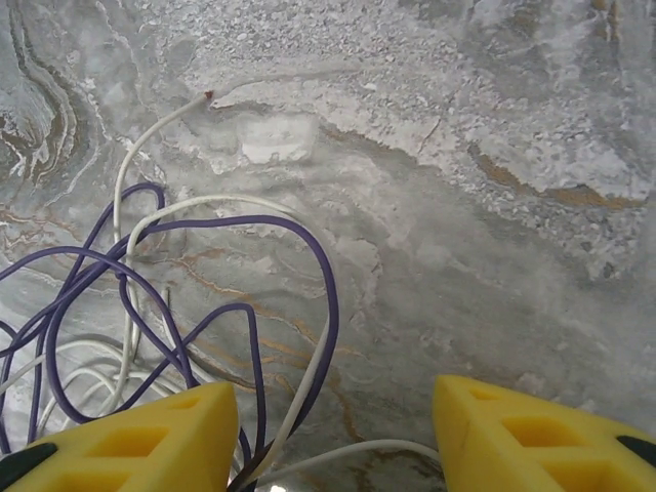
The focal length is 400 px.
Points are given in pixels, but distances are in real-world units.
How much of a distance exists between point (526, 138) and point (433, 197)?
0.085 feet

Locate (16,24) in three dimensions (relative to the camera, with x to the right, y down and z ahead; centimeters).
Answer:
(-12.8, -9.1, 16.3)

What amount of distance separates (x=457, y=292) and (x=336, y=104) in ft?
0.202

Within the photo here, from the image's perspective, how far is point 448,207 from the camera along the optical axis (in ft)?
0.330

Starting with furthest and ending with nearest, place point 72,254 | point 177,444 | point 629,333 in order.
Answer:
point 72,254 > point 629,333 > point 177,444

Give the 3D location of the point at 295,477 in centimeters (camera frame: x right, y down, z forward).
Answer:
(-0.9, 6.0, 10.3)

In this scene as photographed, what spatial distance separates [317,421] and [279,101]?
9.1 centimetres

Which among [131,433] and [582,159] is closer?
[131,433]

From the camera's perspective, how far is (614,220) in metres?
0.089

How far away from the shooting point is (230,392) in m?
0.090

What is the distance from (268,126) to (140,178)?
0.157 ft

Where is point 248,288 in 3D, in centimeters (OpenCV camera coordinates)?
(-2.3, 1.2, 11.5)

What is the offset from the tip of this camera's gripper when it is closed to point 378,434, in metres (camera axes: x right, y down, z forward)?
(0.011, 0.011, 0.005)

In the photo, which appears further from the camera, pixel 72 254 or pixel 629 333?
pixel 72 254

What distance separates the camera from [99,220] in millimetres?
136

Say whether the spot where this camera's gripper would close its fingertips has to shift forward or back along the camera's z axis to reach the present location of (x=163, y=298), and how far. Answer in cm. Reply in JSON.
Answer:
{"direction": "forward", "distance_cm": 3.0}

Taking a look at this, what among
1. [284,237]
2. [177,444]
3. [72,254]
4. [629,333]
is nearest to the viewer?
[177,444]

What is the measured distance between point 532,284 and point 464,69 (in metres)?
0.057

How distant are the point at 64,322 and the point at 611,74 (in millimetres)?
175

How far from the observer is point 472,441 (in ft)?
0.229

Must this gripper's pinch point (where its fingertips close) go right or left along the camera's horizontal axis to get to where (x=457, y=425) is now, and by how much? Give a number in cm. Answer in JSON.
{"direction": "right", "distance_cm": 2.4}

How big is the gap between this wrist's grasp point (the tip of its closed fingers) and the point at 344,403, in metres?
0.010

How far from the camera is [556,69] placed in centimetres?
9.7

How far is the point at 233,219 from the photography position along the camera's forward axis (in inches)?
4.70

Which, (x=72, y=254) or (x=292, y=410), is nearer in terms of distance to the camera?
(x=292, y=410)

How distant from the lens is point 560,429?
6.8 centimetres

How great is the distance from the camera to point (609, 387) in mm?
85
